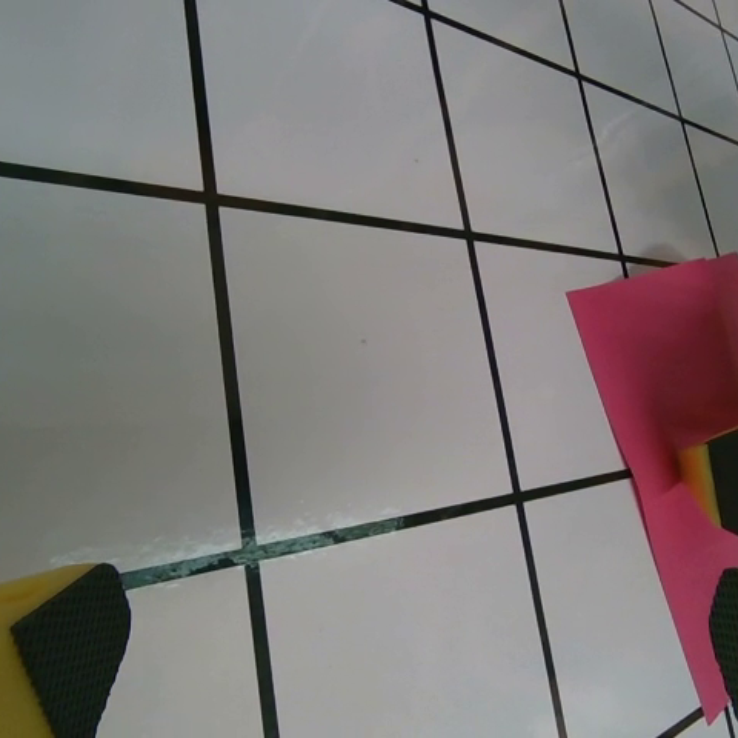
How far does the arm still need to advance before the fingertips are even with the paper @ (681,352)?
I'd say 21.0 cm.
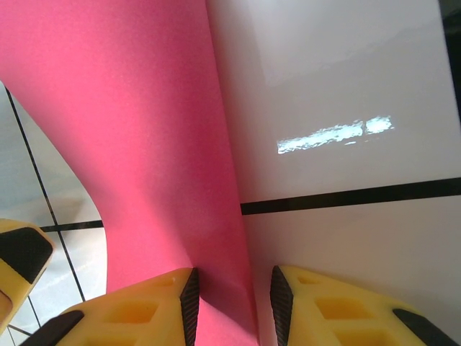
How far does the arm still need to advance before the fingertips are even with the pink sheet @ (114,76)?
I'd say 3.3 cm.
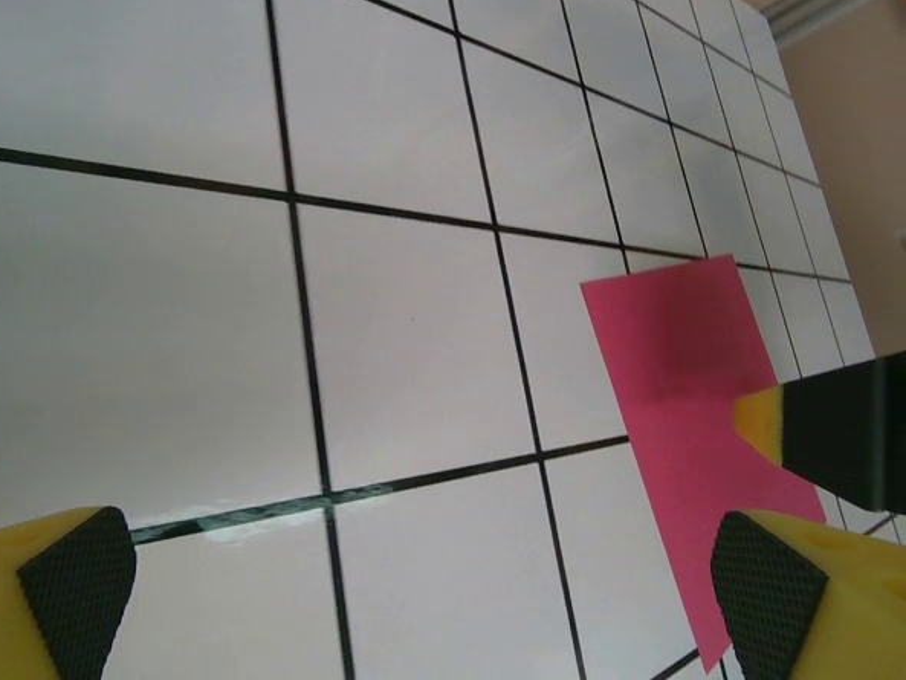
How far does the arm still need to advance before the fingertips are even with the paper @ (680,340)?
I'd say 23.3 cm.
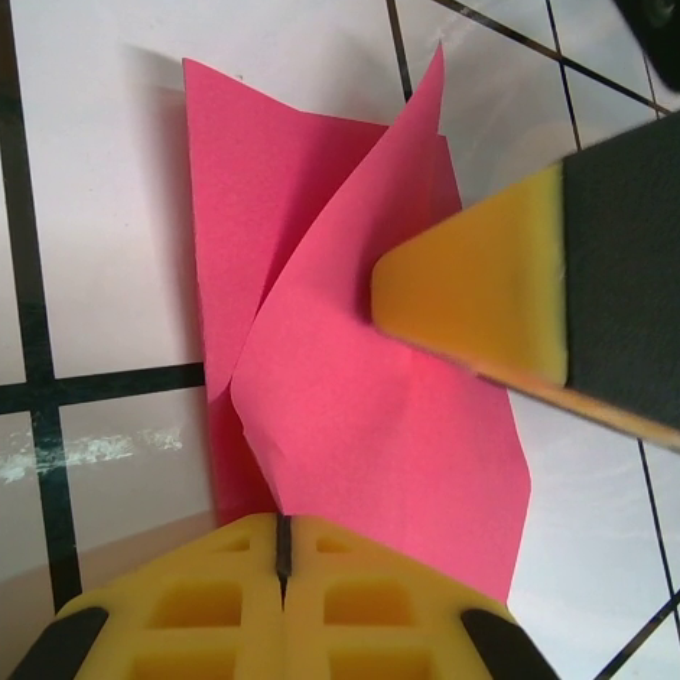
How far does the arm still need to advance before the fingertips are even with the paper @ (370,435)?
I'd say 2.7 cm.
